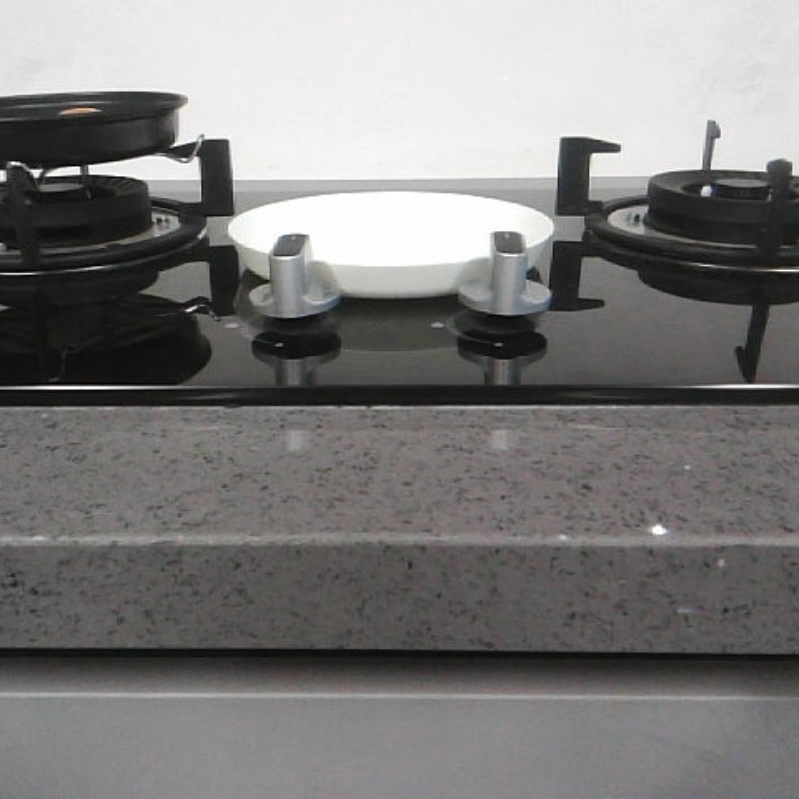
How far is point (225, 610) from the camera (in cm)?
24.2
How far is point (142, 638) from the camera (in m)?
0.247
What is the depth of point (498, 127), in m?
0.766
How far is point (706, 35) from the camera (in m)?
0.739
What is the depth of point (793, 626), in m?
0.242
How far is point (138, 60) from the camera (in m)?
0.755
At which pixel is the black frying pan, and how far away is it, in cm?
(10, 129), 42.9 cm
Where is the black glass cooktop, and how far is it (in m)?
(350, 293), 0.397 m
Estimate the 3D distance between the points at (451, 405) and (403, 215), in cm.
27.0
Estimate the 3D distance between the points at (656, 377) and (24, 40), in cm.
69.5
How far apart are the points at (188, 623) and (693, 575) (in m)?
0.148
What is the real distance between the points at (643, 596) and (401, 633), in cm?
7.1
